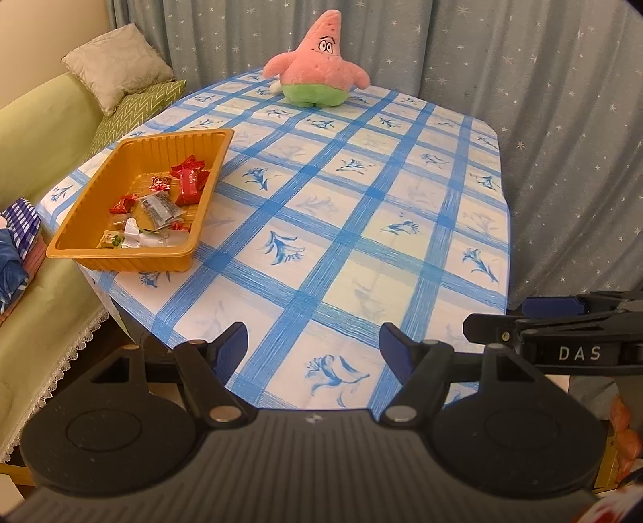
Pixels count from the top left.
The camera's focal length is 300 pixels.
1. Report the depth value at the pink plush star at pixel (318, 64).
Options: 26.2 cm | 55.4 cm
55.4 cm
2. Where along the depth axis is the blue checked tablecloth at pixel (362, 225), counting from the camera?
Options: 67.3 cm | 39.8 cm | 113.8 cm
39.8 cm
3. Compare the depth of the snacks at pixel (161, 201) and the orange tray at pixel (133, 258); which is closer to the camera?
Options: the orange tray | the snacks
the orange tray
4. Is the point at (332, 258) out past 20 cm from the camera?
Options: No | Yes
Yes
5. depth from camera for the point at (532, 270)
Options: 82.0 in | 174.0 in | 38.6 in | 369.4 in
38.6 in
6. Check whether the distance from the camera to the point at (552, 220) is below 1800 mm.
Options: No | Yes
Yes
